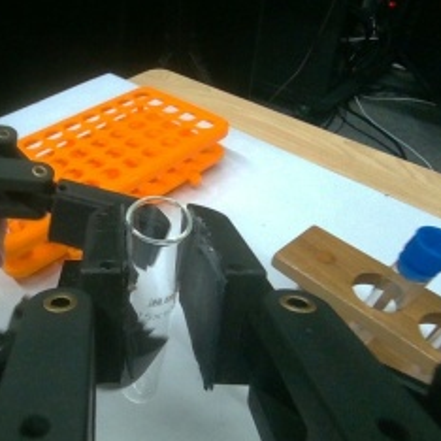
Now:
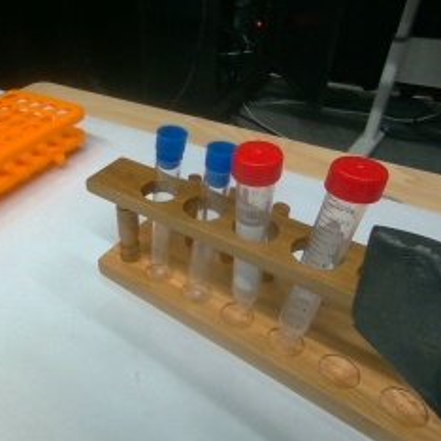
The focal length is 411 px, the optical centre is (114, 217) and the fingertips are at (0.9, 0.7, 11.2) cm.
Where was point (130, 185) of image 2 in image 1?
[337, 276]
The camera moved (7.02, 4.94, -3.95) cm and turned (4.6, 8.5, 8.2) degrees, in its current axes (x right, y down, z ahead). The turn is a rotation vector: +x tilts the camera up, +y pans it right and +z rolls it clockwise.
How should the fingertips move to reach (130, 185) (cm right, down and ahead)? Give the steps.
In image 1: (337, 276)
Lens distortion: small
With the camera's turn undone = (337, 276) rotated by (-4.6, -8.5, -8.2) degrees = (273, 278)
Shift in x = 273 - 130 = 143 px
Pixels from centre = 273 - 114 = 159 px
Depth = (focal length * move right - pixels from centre * move ahead) / shift = (411 * 7.02 - 159 * (-3.95)) / 143 = (2885.22 - (-628.05)) / 143 = 3513.27 / 143 = 24.6 cm
Right of the camera = (x - centre x) * depth / focal length = (130 - 114) * 24.6 / 411 = 1.0 cm
Down from the camera = (y - centre y) * depth / focal length = (185 - 217) * 24.6 / 411 = -1.9 cm
Offset = (right, down, depth) - fingertips = (1.0, -1.9, 24.6) - (0.9, 0.7, 11.2) = (0.1, -2.6, 13.4) cm
Is that point where the fingertips would close? no
